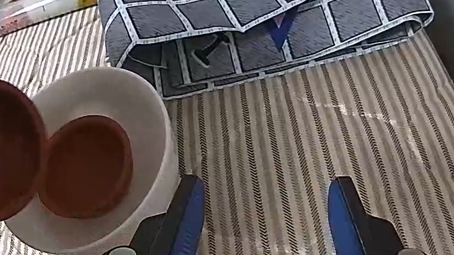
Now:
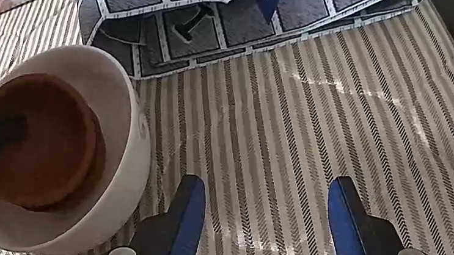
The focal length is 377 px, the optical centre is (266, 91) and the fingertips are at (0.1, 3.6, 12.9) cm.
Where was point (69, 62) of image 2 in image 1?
[103, 83]
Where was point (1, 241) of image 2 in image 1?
[45, 246]
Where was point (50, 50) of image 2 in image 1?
[81, 71]
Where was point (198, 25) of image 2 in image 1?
[215, 51]
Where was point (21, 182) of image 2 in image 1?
[66, 193]
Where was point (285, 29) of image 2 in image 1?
[295, 57]
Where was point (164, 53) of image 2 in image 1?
[184, 77]
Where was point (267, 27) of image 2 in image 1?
[279, 54]
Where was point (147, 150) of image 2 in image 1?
[177, 164]
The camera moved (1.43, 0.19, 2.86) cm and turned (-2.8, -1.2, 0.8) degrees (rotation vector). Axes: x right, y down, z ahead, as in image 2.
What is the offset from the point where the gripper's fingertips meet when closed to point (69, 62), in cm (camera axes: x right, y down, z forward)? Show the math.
In image 1: (103, 83)
Lens distortion: too large to triangulate
Depth by eye ≈ 20.3 cm
Right of the camera ≈ -11.8 cm
Down from the camera ≈ -1.7 cm
Offset = (right, down, depth) - fingertips = (-11.8, -1.7, 20.3) - (0.1, 3.6, 12.9) = (-11.9, -5.3, 7.4) cm
Between the fingers? no
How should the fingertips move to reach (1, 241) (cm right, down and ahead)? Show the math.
In image 1: (45, 246)
Lens distortion: too large to triangulate
Depth by eye ≈ 14.2 cm
Right of the camera ≈ -13.1 cm
Down from the camera ≈ 7.5 cm
Offset = (right, down, depth) - fingertips = (-13.1, 7.5, 14.2) - (0.1, 3.6, 12.9) = (-13.2, 3.9, 1.3) cm
Between the fingers? no
